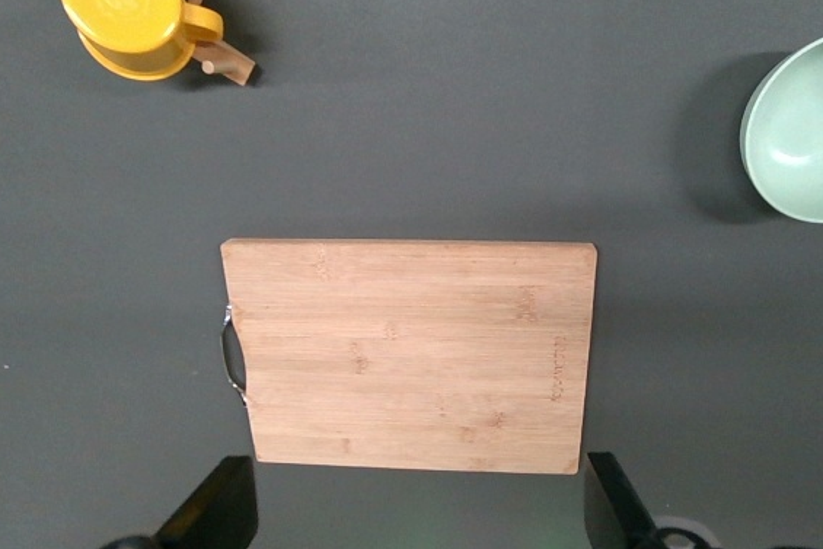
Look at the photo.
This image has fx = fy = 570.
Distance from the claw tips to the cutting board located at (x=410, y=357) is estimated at fourteen inches.
